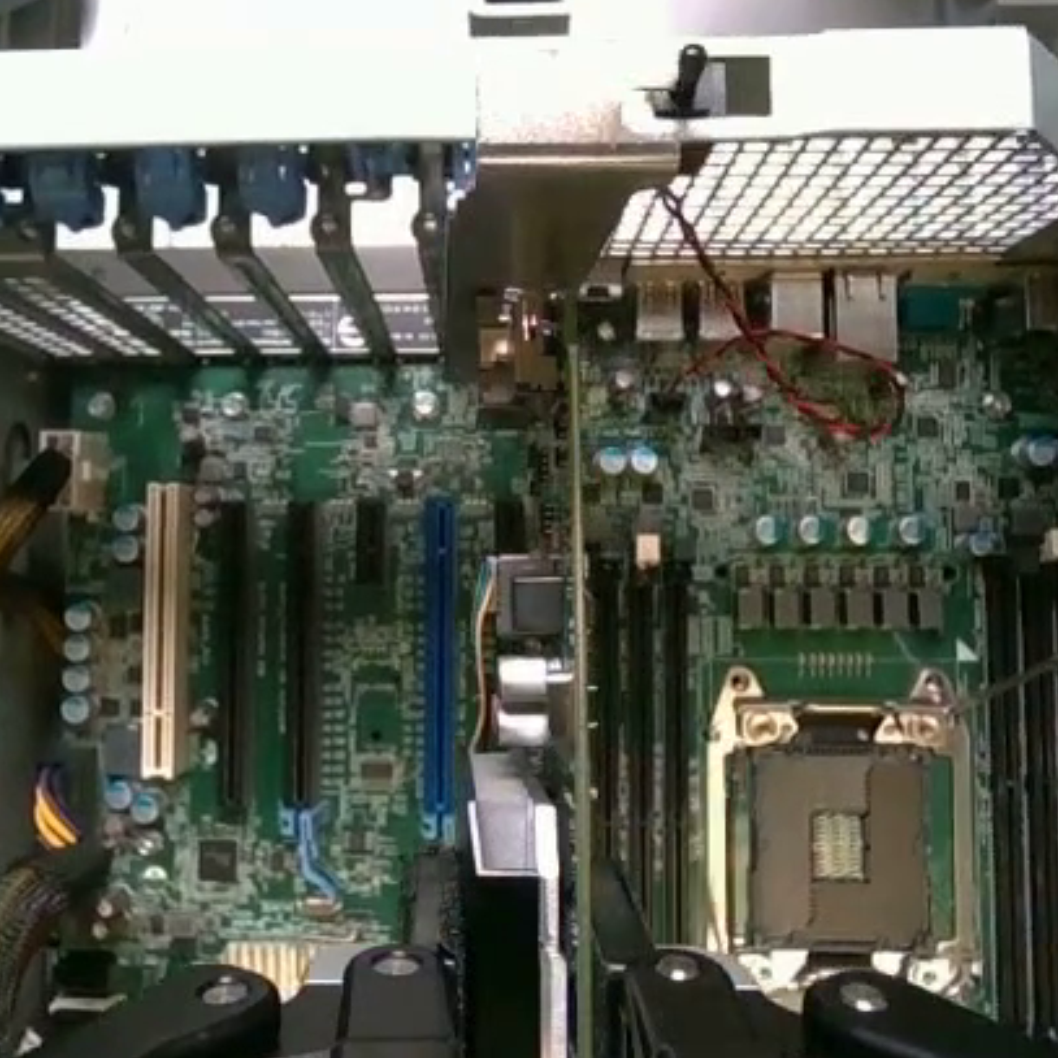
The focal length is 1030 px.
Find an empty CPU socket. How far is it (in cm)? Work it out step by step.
Location: (848, 840)
Edge pixels: (713, 833), (970, 833)
Size in pixels = 970 - 713 = 257 px
Physical size ≈ 7.4 cm
Distance = focal length * physical size / size in pixels = 1030 * 7.4 / 257 = 29.7 cm
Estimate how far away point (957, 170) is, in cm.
20.9
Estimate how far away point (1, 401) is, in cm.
29.1
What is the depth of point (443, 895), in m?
0.119
